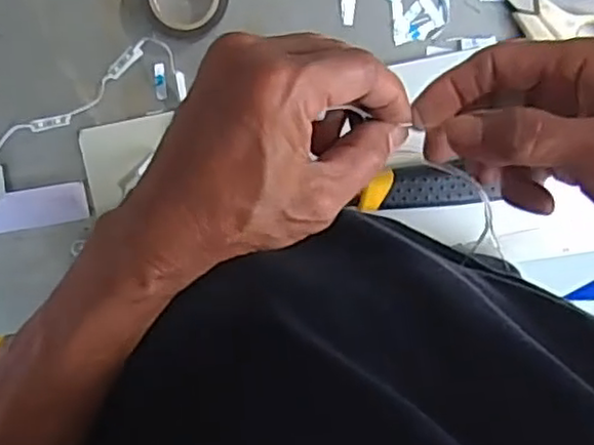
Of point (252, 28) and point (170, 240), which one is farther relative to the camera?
point (252, 28)

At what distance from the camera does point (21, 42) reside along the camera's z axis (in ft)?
1.501

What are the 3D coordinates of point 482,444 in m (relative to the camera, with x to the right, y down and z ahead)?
(0.063, 0.076, 0.245)

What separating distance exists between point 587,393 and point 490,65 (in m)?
0.144

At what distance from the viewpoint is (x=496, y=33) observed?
494 millimetres

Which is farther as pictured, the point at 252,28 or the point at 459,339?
the point at 252,28

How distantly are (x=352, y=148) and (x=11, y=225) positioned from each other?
0.963 feet

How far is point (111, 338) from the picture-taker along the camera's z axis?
27.8 cm

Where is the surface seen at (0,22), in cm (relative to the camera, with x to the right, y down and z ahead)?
(-20.8, -14.1, 45.3)

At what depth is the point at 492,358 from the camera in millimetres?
289

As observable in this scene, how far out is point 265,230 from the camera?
0.267 meters

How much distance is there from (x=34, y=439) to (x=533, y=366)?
208mm

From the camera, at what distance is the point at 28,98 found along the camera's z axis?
46.5cm

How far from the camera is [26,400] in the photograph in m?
0.273

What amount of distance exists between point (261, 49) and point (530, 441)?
171mm

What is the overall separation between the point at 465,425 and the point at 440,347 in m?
0.047

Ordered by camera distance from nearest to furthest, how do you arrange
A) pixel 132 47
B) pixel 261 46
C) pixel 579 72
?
pixel 261 46
pixel 579 72
pixel 132 47

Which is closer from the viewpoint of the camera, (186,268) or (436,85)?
(186,268)

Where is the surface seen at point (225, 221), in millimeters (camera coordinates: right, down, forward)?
(-28, 0, 262)

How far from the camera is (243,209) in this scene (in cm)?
26.0

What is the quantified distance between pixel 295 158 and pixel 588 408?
14.3cm

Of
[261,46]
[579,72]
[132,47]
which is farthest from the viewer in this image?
[132,47]

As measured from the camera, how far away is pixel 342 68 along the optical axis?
26.4cm
